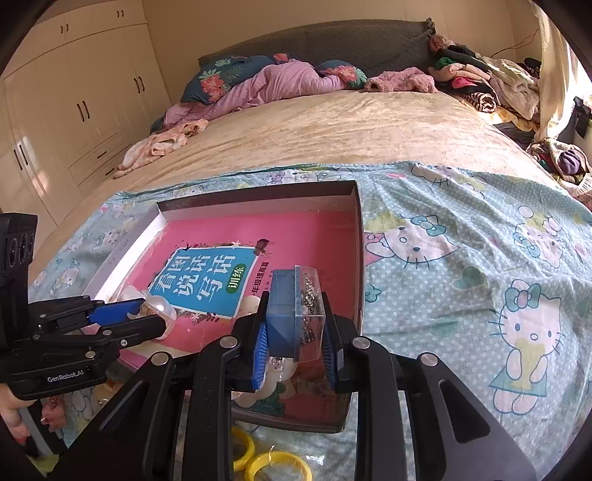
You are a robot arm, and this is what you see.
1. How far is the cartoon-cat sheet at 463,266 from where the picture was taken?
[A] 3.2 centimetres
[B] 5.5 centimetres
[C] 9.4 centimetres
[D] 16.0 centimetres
[D] 16.0 centimetres
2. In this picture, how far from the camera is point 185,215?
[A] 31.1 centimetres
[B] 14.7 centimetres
[A] 31.1 centimetres
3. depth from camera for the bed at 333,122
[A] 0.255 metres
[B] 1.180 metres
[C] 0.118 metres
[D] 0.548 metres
[D] 0.548 metres
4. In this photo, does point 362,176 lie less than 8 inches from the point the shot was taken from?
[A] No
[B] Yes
[A] No
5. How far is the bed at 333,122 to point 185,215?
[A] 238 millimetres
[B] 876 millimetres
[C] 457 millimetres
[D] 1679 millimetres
[C] 457 millimetres
